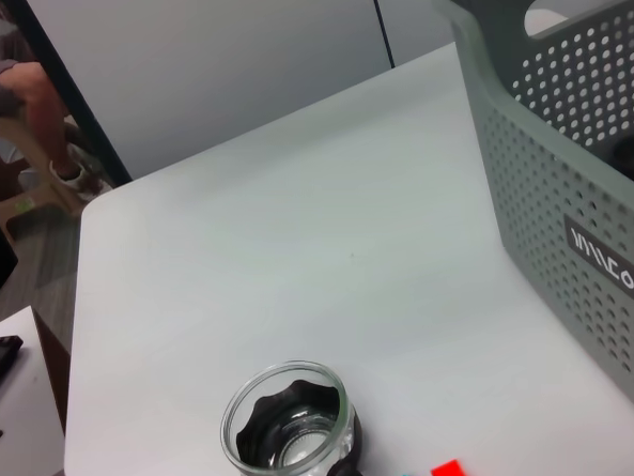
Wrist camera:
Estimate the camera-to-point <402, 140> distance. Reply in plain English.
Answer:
Roughly 63.2cm.
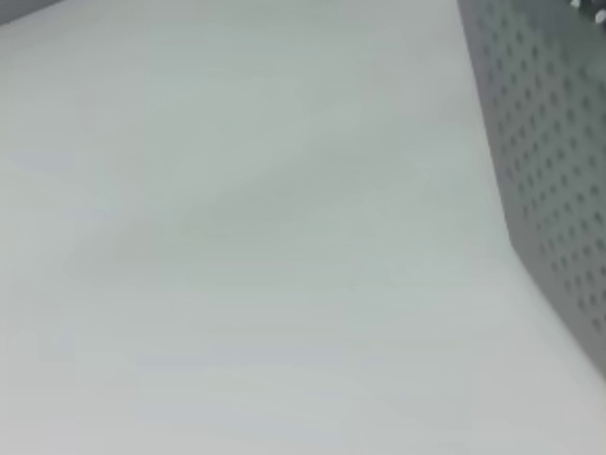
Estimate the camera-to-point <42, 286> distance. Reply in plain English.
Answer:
Roughly 54.7cm.
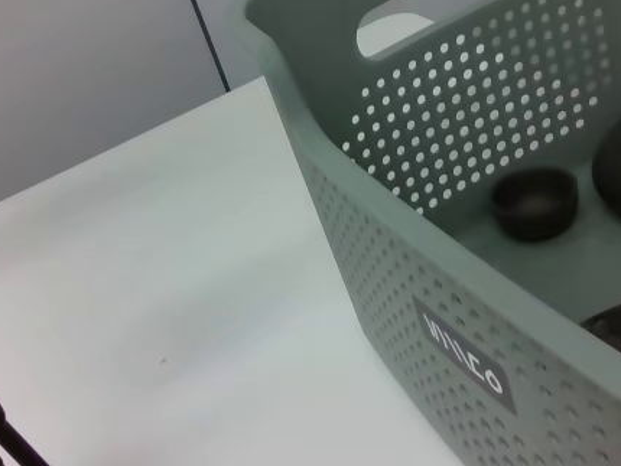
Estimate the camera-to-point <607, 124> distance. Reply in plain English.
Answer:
Roughly 50.8cm.
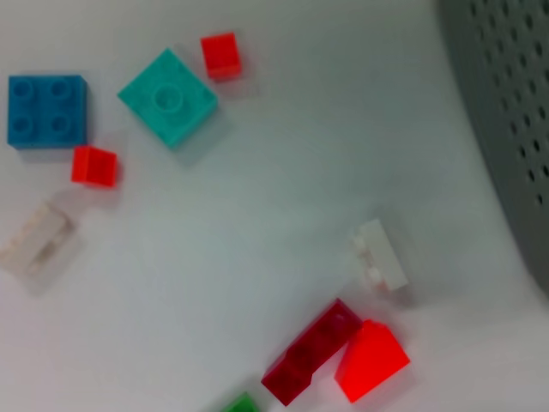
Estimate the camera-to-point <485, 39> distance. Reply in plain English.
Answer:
Roughly 20.6cm.
